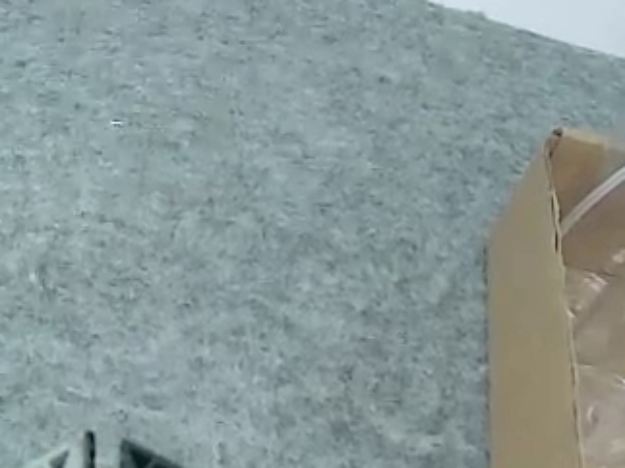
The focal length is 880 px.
Prompt: Next, the distance between point x=49, y=252 and point x=237, y=302. Measure in m.
Response: 0.081

Prompt: How far does the camera sit from point x=262, y=331? Measure in m.
Response: 0.365

Prompt: Give the depth of point x=31, y=178 relative to the camera. Measure in m.
Response: 0.373

Prompt: Distance of point x=397, y=55 from the lens? Measure in m.
Response: 0.491

